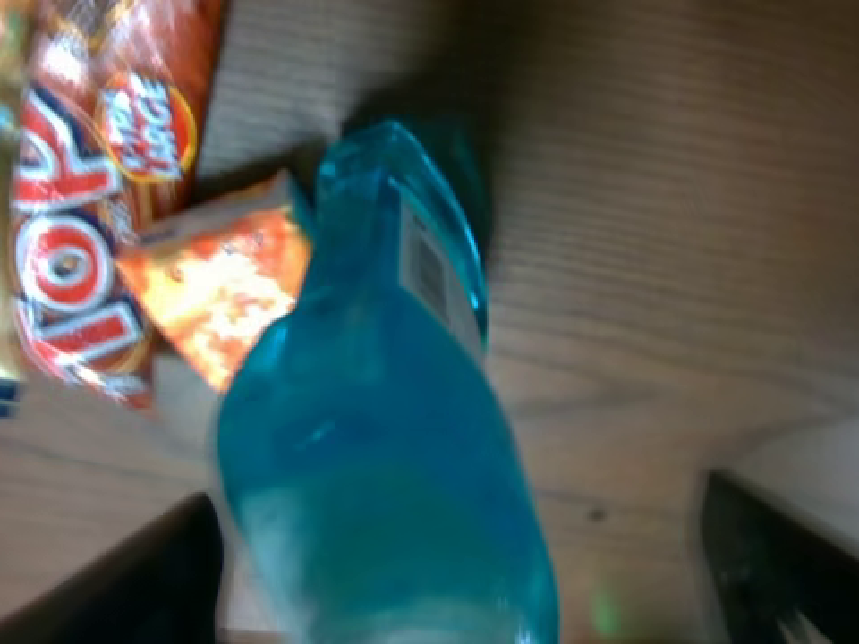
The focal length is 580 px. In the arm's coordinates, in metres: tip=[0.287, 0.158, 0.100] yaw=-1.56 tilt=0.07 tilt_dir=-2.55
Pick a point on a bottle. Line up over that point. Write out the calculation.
Bottle: at (380, 499)
Where the gripper would land: (433, 265)
Offset right in the image ≈ -0.008 m
Offset up in the image ≈ 0.022 m, ignoring height (the point only appears below the landing spot because of the viewpoint)
Image right, in the arm's axes = (cos(yaw), sin(yaw)) = (cos(-1.56), sin(-1.56)) = (0.011, -1.000)
Image up, in the arm's axes = (-sin(yaw), cos(yaw)) = (1.000, 0.011)
Move = offset right × image right + offset up × image up = -0.008 × (0.011, -1.000) + 0.022 × (1.000, 0.011) = (0.022, 0.008) m
Target = tip + move = (0.287, 0.158) + (0.022, 0.008) = (0.309, 0.166) m
Distance to move = √(0.022² + 0.008²) = 0.023 m
Lined up before the move (within 0.02 m)? 0.023 ≥ 0.02, so no
